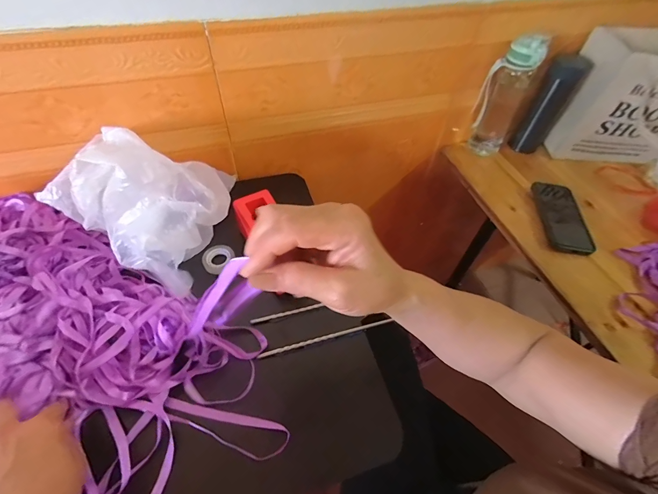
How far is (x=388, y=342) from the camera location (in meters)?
0.409

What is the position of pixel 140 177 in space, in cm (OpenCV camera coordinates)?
(-20.3, -7.4, 34.9)

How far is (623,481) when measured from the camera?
9.11 inches

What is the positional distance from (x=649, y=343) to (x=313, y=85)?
644 millimetres

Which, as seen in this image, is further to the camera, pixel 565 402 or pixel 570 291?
pixel 570 291

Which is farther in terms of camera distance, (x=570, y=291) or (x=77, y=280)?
(x=570, y=291)

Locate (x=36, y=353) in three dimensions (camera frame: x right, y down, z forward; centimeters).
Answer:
(-32.9, 12.0, 36.5)

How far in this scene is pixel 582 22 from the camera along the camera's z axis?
23.94 inches

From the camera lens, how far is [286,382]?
49.9 cm

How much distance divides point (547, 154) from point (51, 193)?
949mm

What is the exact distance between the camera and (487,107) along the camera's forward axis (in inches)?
27.22

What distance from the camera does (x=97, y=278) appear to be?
45.9 centimetres

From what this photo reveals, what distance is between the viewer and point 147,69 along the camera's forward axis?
45.4 cm

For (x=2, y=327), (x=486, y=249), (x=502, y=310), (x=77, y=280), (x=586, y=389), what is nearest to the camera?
(x=586, y=389)

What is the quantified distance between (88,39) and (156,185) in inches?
8.91

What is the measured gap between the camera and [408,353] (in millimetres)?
402

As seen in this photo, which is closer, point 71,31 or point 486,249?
point 71,31

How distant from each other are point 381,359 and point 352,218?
26.7 cm

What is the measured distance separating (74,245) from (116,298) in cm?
15.1

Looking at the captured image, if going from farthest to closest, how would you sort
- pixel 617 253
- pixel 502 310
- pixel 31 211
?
pixel 617 253, pixel 31 211, pixel 502 310

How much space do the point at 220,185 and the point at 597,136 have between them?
29.95 inches

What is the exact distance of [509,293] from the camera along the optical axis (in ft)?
4.089

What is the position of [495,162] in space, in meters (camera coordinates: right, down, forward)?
(0.372, -0.189, 0.726)
